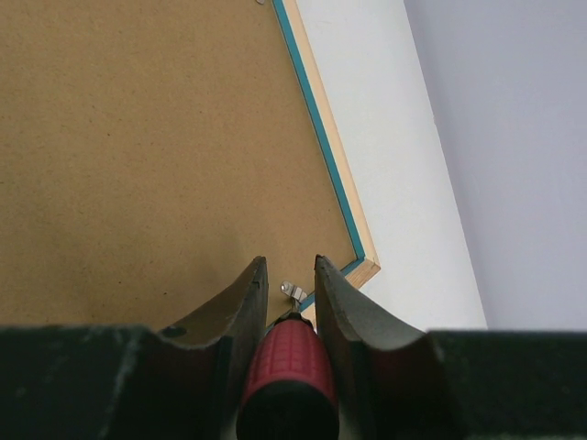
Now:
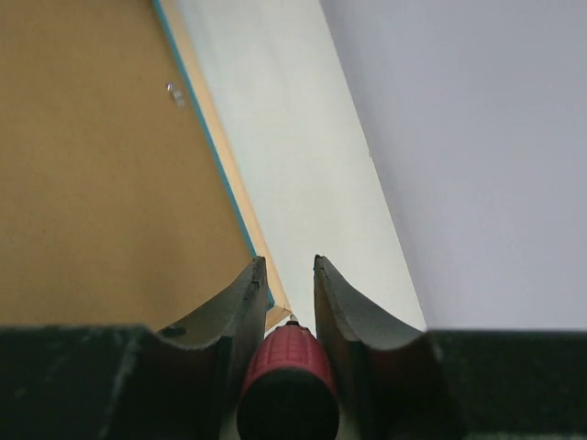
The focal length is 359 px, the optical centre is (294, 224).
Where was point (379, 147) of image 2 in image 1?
[445, 113]
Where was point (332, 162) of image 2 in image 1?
[402, 125]
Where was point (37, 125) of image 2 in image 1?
[86, 16]
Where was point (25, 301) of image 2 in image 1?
[73, 269]
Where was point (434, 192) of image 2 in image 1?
[511, 166]
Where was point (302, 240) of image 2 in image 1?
[378, 212]
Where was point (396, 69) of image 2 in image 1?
[478, 19]
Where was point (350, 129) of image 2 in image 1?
[417, 90]
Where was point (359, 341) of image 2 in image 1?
on the gripper
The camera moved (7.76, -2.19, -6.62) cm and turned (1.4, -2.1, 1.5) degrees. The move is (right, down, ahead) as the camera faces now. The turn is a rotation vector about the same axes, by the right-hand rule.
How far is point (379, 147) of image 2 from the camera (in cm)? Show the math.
Same point in image 1: (445, 113)
Lens distortion: small
With the camera's turn undone = (445, 113) rotated by (-1.4, 2.1, -1.5) degrees = (457, 117)
Parallax in x = 457 - 379 = 78 px
Pixels from centre = 457 - 294 = 163 px
Depth = (focal length · move right - pixels from centre · move ahead) / parallax = (359 · 7.76 - 163 · (-6.62)) / 78 = (2785.84 - (-1079.06)) / 78 = 3864.9 / 78 = 49.6 cm
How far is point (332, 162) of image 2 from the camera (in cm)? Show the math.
Same point in image 1: (402, 125)
Lens distortion: small
With the camera's turn undone = (402, 125) rotated by (-1.4, 2.1, -1.5) degrees = (413, 130)
Parallax in x = 413 - 332 = 81 px
Pixels from centre = 413 - 294 = 119 px
Depth = (focal length · move right - pixels from centre · move ahead) / parallax = (359 · 7.76 - 119 · (-6.62)) / 81 = (2785.84 - (-787.78)) / 81 = 3573.62 / 81 = 44.1 cm
